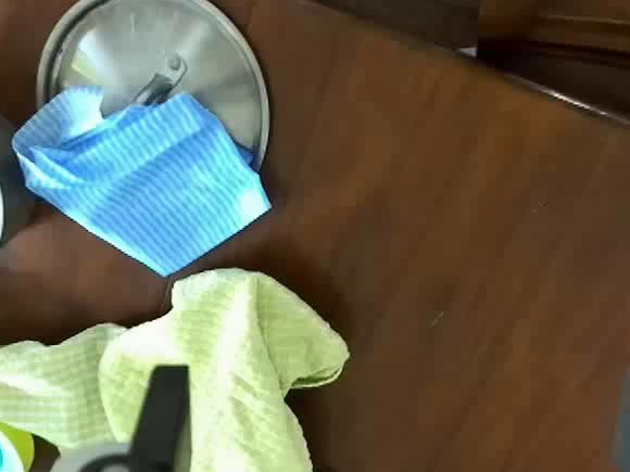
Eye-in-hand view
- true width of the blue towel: 16.2 cm
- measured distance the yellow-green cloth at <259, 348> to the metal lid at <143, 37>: 25.4 cm
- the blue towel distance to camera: 58.5 cm
